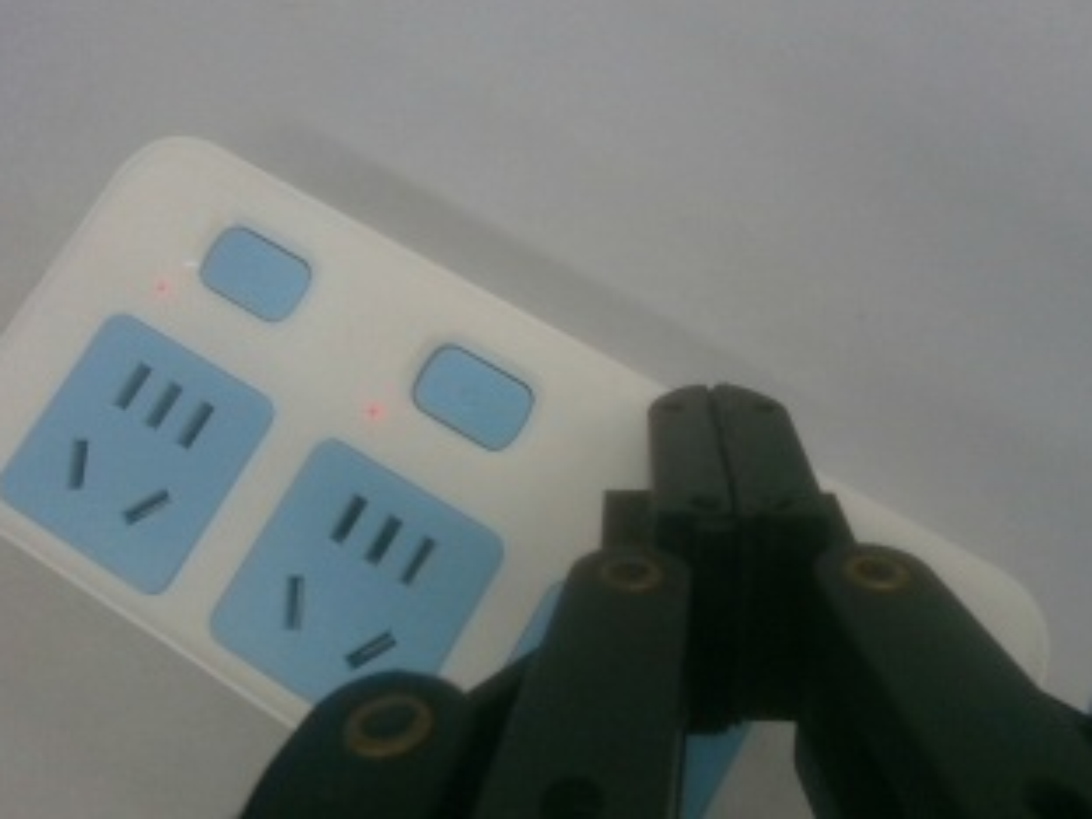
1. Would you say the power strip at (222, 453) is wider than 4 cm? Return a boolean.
True
